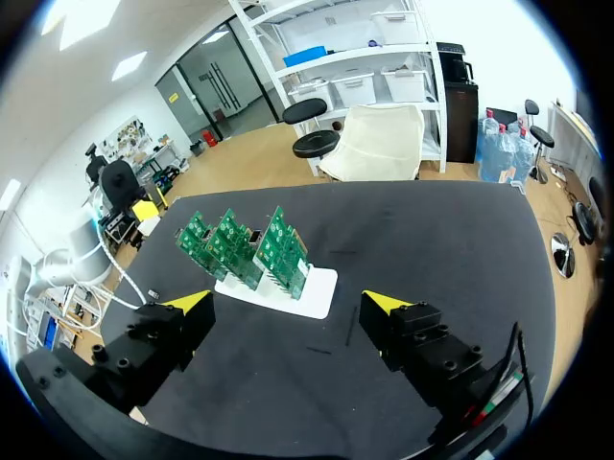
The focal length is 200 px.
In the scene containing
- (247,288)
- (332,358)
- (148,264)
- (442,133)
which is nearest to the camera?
(332,358)

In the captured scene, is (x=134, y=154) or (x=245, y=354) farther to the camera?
(x=134, y=154)

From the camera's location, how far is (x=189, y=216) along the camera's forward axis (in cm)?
62.9

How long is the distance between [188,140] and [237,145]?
1.696 metres

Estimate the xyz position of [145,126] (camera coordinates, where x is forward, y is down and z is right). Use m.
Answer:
(2.958, -2.013, -3.067)

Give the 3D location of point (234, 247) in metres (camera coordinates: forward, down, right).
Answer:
(0.258, 0.032, -0.079)

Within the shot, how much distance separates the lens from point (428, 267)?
0.239 m

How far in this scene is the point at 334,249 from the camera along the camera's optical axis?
33.0 cm

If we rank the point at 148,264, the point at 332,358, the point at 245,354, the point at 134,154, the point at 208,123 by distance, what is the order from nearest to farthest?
1. the point at 332,358
2. the point at 245,354
3. the point at 148,264
4. the point at 134,154
5. the point at 208,123

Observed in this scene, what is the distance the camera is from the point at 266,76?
2.646 m

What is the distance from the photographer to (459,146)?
1.124 metres

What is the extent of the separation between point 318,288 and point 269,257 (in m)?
0.122

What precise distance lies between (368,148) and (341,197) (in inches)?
34.31

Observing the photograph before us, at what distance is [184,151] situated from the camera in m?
3.983

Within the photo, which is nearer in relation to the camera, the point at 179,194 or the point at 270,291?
the point at 270,291

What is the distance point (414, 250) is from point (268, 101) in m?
3.480

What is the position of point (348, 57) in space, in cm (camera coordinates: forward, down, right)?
(92.3, -104.7, 34.1)

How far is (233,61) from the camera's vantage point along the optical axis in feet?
8.188

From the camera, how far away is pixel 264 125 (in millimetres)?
3443

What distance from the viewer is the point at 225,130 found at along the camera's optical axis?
146.77 inches

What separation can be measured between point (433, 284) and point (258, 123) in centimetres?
387.0

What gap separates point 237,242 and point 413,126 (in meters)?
1.077

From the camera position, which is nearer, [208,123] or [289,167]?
[289,167]
